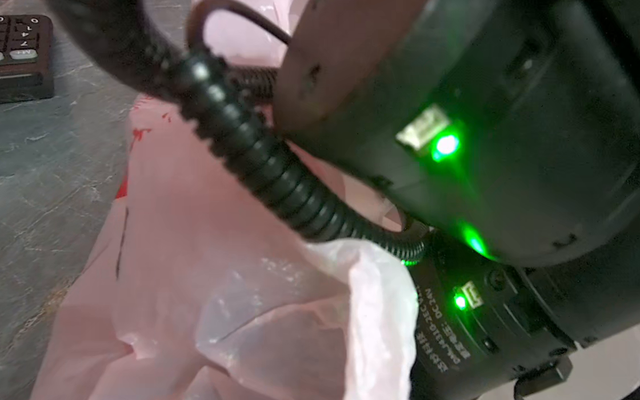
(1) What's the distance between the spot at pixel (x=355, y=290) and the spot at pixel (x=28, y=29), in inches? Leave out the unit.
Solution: 17.6
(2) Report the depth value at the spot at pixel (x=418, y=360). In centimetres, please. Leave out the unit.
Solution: 12.2
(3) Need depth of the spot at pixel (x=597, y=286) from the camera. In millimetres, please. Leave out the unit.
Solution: 86
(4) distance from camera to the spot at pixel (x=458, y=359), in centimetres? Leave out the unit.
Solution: 11.4
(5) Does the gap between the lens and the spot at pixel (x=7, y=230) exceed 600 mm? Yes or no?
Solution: no
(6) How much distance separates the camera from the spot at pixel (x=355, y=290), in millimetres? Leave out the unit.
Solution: 70
